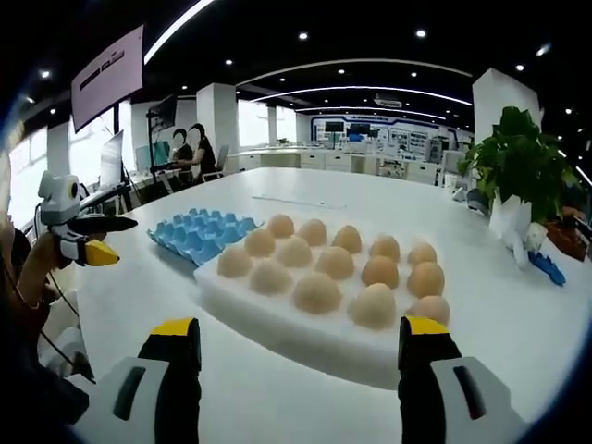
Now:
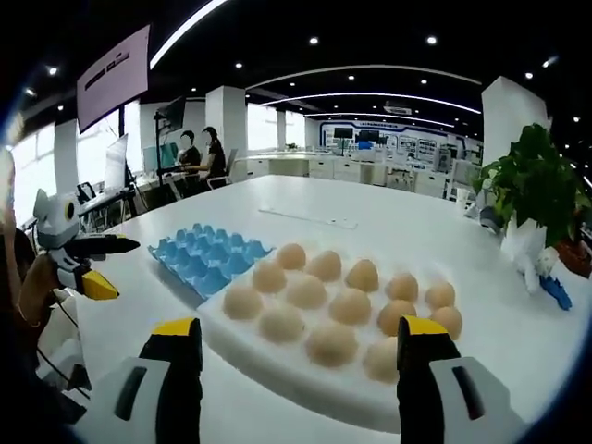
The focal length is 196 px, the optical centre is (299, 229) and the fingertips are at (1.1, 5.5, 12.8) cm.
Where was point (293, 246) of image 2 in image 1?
[282, 217]
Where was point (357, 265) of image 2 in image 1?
[341, 231]
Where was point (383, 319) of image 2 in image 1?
[366, 274]
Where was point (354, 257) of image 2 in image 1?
[339, 226]
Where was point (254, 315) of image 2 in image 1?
[246, 274]
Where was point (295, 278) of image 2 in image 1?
[283, 244]
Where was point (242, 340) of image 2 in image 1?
[235, 295]
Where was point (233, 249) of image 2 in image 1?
[227, 224]
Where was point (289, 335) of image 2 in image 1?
[277, 288]
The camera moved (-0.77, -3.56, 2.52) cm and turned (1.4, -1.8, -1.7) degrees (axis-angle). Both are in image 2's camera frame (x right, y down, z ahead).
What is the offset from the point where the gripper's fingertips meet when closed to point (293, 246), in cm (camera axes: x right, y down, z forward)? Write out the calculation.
Same point in image 1: (282, 217)
Lens distortion: small
Without the rotation = (282, 217) rotated by (-1.4, 1.8, 1.7) degrees = (288, 221)
Shift in y = 221 - 246 = -25 px
Pixels from centre = 221 - 229 = -8 px
Depth = (focal length × move down - pixels from centre × move ahead) / shift = (196 × (-3.56) - (-8) × 2.52) / (-25) = (-697.76 - (-20.16)) / (-25) = -677.6 / (-25) = 27.1 cm
Right of the camera = (x - centre x) × depth / focal length = (293 - 299) × 27.1 / 196 = -0.8 cm
Down from the camera = (y - centre y) × depth / focal length = (246 - 229) × 27.1 / 196 = 2.4 cm
Offset = (right, down, depth) - fingertips = (-0.8, 2.4, 27.1) - (1.1, 5.5, 12.8) = (-1.9, -3.1, 14.3) cm
Between the fingers? no
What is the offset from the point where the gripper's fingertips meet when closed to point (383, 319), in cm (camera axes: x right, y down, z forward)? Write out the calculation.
Same point in image 1: (366, 274)
Lens distortion: too large to triangulate
Depth ≈ 16.5 cm
Right of the camera ≈ 8.3 cm
Down from the camera ≈ 8.9 cm
Offset = (right, down, depth) - fingertips = (8.3, 8.9, 16.5) - (1.1, 5.5, 12.8) = (7.2, 3.4, 3.7) cm
Between the fingers? no
